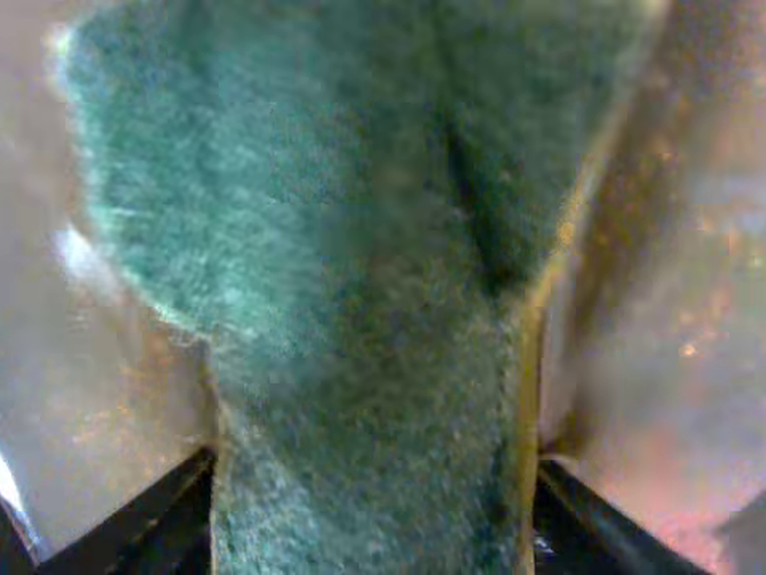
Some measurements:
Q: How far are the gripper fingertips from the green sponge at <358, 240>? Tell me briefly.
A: Right now, the green sponge at <358, 240> is 0.047 m from the gripper tips.
